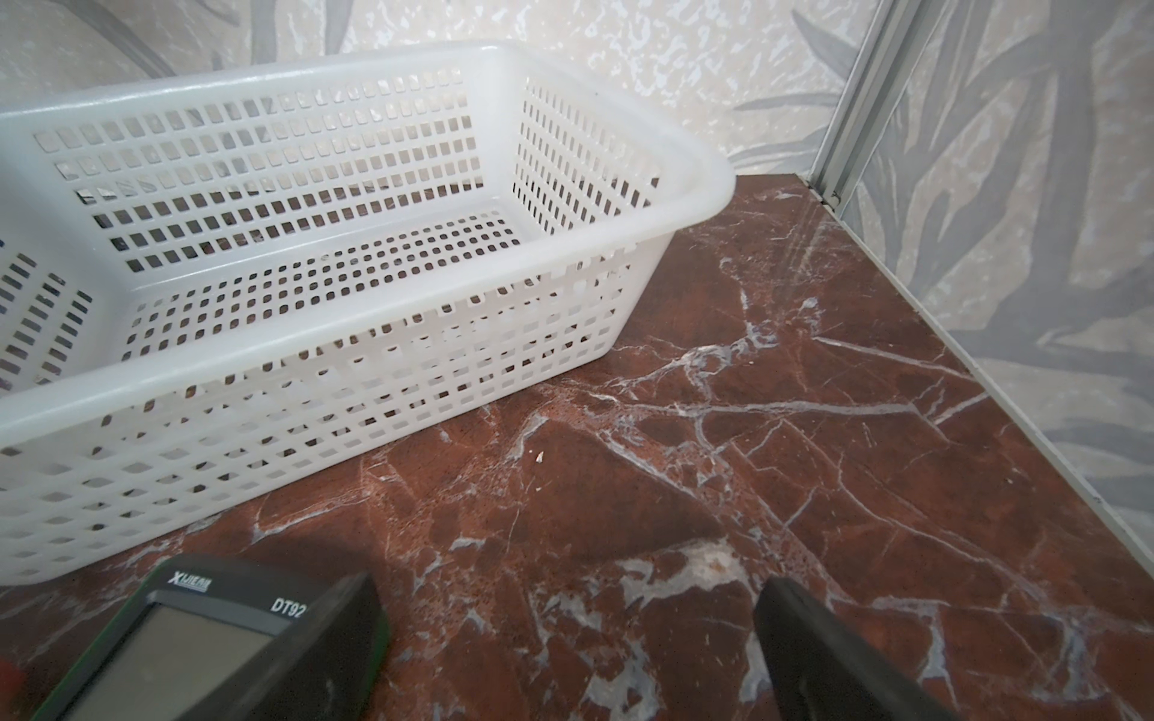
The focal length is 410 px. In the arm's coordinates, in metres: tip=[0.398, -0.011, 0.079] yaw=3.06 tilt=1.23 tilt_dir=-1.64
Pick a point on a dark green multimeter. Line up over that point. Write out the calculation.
Dark green multimeter: pixel (207, 643)
Spot straight below the gripper: (570, 661)
Offset right in the picture ≈ -0.116 m
Offset up in the picture ≈ -0.001 m
Picture right, in the arm's axes = (cos(yaw), sin(yaw)) = (cos(3.06), sin(3.06)) = (-0.997, 0.082)
Picture up, in the arm's axes = (-sin(yaw), cos(yaw)) = (-0.082, -0.997)
Move = offset right * picture right + offset up * picture up = -0.116 * (-0.997, 0.082) + (-0.001) * (-0.082, -0.997) = (0.116, -0.009) m
Target = tip + move = (0.398, -0.011) + (0.116, -0.009) = (0.514, -0.020) m
Distance to move = sqrt(0.116^2 + (-0.009)^2) = 0.116 m
Lined up to begin with (within 0.02 m)? 0.116 >= 0.02, so no
